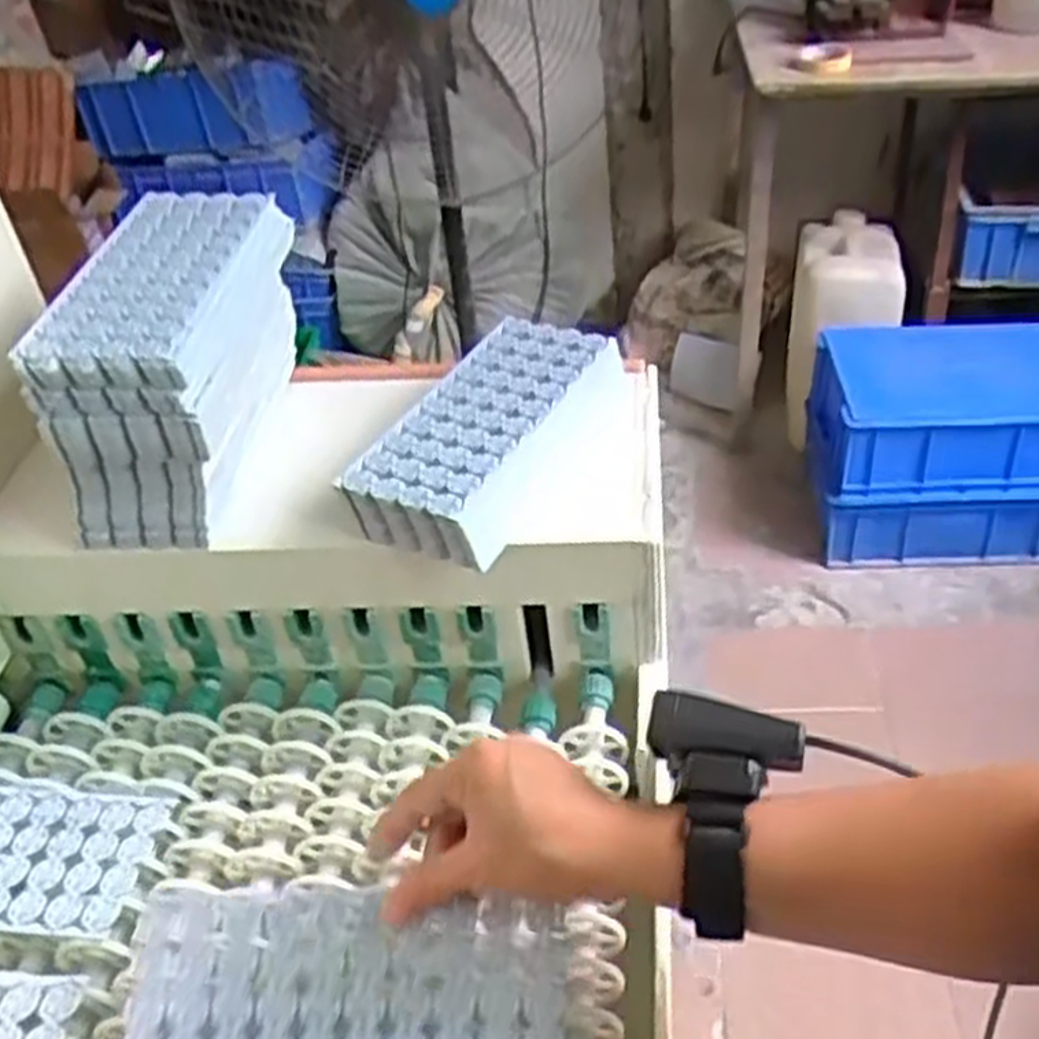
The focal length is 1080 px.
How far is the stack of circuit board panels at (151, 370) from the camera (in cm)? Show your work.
Endpoints: (151, 193), (151, 550)
True span ≈ 22.2 cm
Span in the image = 550 - 193 = 357 px
Distance = focal length · true span / span in the image = 1080 · 22.2 / 357 = 67.2 cm
